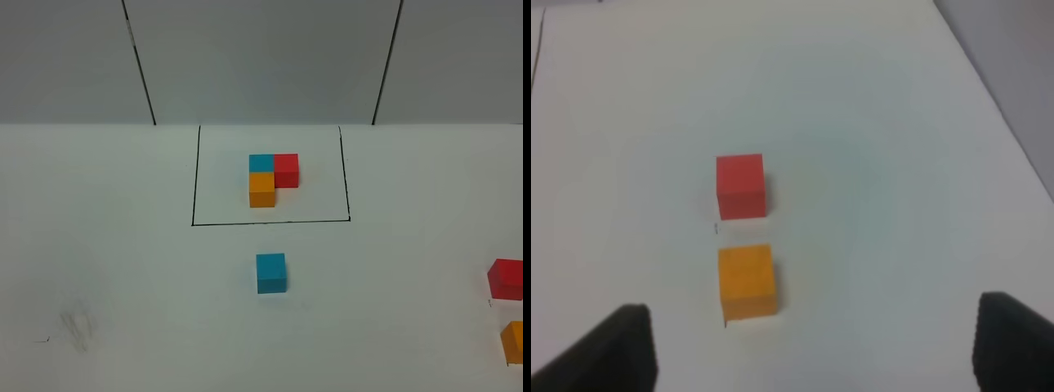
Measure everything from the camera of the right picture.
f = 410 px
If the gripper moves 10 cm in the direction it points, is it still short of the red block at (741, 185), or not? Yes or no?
yes
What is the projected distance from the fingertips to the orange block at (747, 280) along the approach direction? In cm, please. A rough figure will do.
20
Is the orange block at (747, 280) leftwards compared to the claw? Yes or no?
yes
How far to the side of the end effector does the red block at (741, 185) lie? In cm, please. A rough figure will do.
left by 5
